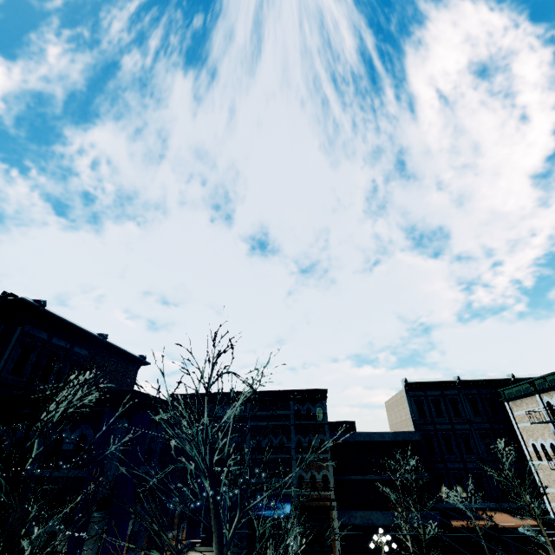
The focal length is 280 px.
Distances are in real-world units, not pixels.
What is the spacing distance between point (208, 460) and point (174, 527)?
479 inches

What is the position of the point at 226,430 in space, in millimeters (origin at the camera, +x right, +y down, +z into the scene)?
(-4610, 13910, 25219)

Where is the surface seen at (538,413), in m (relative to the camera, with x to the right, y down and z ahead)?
(18.74, 9.73, 19.89)

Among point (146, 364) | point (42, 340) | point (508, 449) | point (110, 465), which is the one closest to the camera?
point (110, 465)

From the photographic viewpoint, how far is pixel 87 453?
408 inches

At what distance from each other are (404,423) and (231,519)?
2164cm

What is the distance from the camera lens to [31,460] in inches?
295

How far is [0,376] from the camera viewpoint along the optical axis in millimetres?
12766

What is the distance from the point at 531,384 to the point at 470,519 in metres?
11.5

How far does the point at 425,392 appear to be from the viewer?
27.7 meters

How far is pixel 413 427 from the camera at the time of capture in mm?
26406

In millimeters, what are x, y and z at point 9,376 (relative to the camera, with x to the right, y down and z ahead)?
(-12800, 4735, 13234)

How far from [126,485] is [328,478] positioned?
60.2 ft

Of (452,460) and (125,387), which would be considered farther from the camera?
(452,460)

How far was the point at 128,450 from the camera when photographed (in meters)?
10.3

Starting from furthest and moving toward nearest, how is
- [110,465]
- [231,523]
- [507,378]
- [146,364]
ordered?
[507,378] → [146,364] → [231,523] → [110,465]

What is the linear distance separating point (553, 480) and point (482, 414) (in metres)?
6.85

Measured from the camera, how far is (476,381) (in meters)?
27.3

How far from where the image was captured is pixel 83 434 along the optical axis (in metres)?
10.9

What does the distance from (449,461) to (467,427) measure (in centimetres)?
366

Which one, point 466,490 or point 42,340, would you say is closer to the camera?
point 42,340

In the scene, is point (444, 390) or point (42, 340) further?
point (444, 390)

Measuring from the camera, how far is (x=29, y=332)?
14.3 metres
